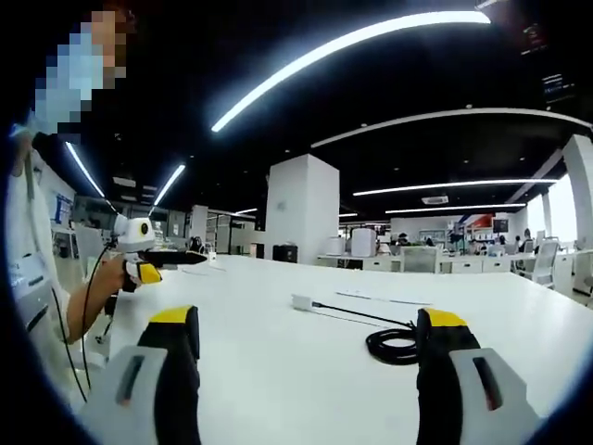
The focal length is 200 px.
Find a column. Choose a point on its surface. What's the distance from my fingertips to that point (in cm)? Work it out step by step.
Where the fingertips would meet: at (323, 306), depth ≈ 12.8 cm
Column: at (303, 184), depth ≈ 339.9 cm
Forward = object depth - fingertip depth = 339.9 - 12.8 = 327.1 cm
Right of the fingertips ≈ -7.4 cm
Down from the fingertips ≈ -78.5 cm
Total distance = √(forward² + right² + down²) = √(327.1² + (-7.4)² + (-78.5)²) = 336.5 cm
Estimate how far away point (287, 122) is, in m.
2.729
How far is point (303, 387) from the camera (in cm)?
14.4
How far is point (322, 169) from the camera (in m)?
3.719
